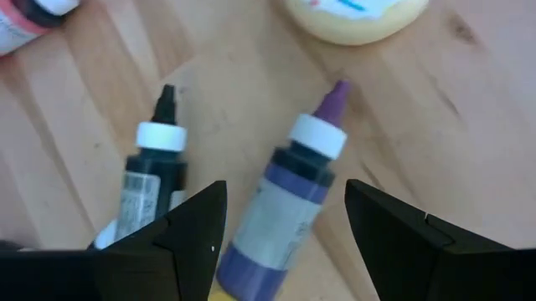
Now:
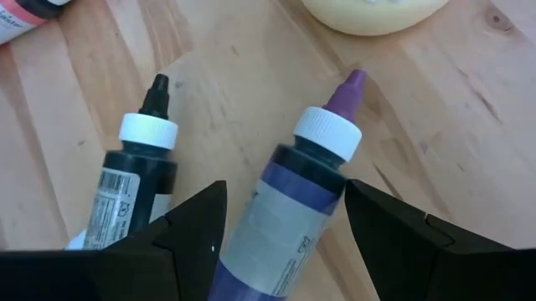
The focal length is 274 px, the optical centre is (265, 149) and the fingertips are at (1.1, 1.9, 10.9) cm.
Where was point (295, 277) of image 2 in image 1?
[295, 254]
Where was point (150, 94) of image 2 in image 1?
[160, 104]
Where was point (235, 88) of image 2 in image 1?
[234, 93]
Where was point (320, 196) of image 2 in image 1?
[313, 190]
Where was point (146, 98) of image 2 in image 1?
[157, 107]
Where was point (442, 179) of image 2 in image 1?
[413, 169]
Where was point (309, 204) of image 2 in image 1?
[305, 197]
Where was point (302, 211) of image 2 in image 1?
[299, 203]
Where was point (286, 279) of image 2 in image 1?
[289, 257]
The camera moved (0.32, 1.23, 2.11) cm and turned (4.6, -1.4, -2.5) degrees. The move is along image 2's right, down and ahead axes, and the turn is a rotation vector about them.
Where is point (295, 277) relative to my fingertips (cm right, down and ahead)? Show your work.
Match in image 1: (295, 254)
Lens distortion: small
Without the rotation = (295, 254) rotated by (-4.6, 1.4, 2.5) degrees = (298, 282)
Shift in y = 282 - 277 = 5 px, too small to triangulate
Estimated depth ≈ 10.6 cm
Right of the camera = (x - centre x) · depth / focal length = (295 - 265) · 10.6 / 274 = 1.2 cm
Down from the camera = (y - centre y) · depth / focal length = (277 - 149) · 10.6 / 274 = 5.0 cm
From the fingertips = (right, down, depth) - fingertips = (1.2, 5.0, 10.6) - (1.1, 1.9, 10.9) = (0.1, 3.1, -0.3) cm
If I closed now, would that point be between the fingertips? no
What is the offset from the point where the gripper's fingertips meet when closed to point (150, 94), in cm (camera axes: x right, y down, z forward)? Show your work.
Match in image 1: (160, 104)
Lens distortion: small
Without the rotation = (160, 104) rotated by (-4.6, 1.4, 2.5) degrees = (170, 122)
Shift in y = 122 - 94 = 28 px
Pixels from centre = 122 - 149 = -27 px
Depth = (focal length · move down - pixels from centre · move ahead) / shift = (274 · 1.23 - (-27) · 2.11) / 28 = (337.02 - (-56.97)) / 28 = 393.99 / 28 = 14.1 cm
Right of the camera = (x - centre x) · depth / focal length = (150 - 265) · 14.1 / 274 = -5.9 cm
Down from the camera = (y - centre y) · depth / focal length = (94 - 149) · 14.1 / 274 = -2.8 cm
From the fingertips = (right, down, depth) - fingertips = (-5.9, -2.8, 14.1) - (1.1, 1.9, 10.9) = (-7.0, -4.7, 3.2) cm
If I closed now, would that point be between the fingertips? no
